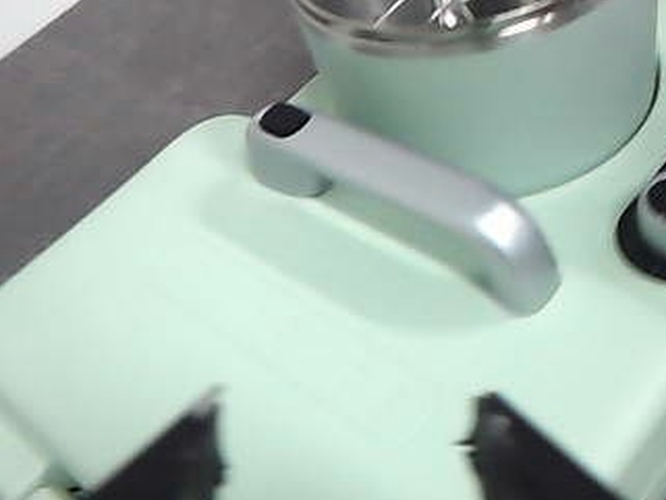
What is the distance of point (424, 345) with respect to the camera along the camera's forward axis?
326 mm

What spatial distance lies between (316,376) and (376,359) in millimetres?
22

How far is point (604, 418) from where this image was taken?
29.1 cm

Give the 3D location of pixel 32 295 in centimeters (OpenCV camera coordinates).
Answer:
(-12.6, 1.9, 39.8)

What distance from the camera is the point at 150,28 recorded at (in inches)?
26.72

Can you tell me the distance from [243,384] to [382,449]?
0.060 metres

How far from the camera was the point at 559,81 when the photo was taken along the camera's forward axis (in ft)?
1.179

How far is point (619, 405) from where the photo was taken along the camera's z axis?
293 mm

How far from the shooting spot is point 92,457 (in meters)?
0.336

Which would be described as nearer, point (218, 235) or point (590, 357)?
point (590, 357)

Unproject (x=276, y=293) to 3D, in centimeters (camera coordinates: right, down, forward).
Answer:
(-2.1, 1.7, 36.2)

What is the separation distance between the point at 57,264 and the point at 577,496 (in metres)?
0.347

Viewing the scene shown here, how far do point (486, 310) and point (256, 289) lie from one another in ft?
0.300

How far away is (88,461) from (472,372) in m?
0.138

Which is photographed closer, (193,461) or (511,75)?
(193,461)

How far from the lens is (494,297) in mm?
330

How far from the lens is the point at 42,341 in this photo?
379 millimetres

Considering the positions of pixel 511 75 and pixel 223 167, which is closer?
pixel 511 75

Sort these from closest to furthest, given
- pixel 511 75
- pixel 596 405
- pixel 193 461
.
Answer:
pixel 193 461 → pixel 596 405 → pixel 511 75

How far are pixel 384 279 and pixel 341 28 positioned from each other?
102mm

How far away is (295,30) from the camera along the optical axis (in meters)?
0.628

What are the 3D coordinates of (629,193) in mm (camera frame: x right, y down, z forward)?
(122, -23, 385)

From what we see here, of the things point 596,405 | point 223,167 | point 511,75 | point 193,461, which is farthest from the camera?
point 223,167
